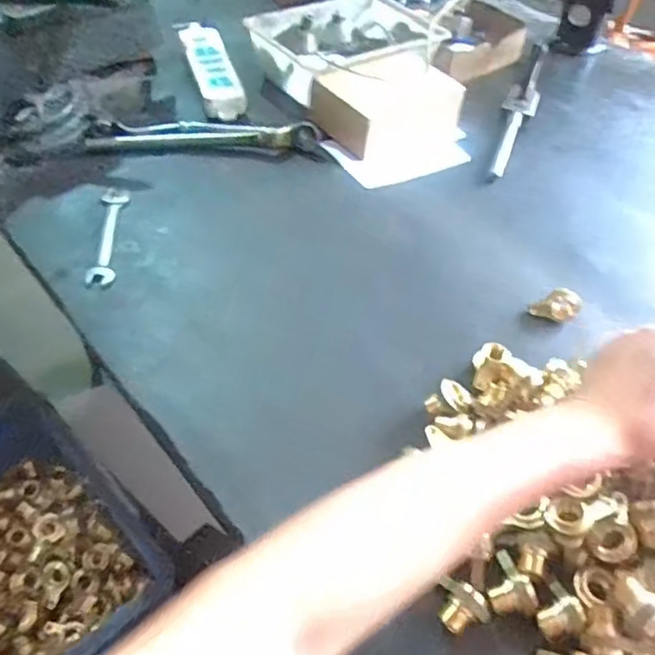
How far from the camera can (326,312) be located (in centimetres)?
62.2

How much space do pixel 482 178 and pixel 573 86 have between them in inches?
12.91

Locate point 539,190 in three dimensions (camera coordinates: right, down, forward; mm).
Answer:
(261, -169, 780)

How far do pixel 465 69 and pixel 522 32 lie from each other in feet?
0.425

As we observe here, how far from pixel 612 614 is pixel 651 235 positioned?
0.492 m

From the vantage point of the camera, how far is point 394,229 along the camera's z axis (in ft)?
2.310

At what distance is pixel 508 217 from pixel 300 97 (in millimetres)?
339

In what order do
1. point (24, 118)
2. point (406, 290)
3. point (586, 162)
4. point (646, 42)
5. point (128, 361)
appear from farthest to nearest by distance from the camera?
point (646, 42) > point (586, 162) > point (24, 118) > point (406, 290) > point (128, 361)

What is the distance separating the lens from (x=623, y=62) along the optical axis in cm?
109.9

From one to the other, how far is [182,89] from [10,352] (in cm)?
69.0

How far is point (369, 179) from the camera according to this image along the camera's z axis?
774 millimetres

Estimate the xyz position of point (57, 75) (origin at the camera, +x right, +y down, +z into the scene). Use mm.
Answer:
(-330, -308, 780)

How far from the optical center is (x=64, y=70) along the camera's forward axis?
30.95 inches

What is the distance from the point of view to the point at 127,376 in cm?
54.8

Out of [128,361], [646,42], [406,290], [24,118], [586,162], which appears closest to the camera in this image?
[128,361]

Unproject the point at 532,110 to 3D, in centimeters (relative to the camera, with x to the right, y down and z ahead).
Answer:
(28.8, -30.4, 88.8)

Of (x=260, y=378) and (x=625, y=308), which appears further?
(x=625, y=308)

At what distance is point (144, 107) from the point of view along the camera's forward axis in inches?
33.05

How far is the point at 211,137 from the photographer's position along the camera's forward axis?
0.807m

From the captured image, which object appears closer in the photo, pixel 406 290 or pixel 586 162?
pixel 406 290

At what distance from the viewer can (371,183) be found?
2.522 ft

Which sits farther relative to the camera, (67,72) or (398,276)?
(67,72)

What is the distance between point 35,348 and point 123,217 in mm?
749
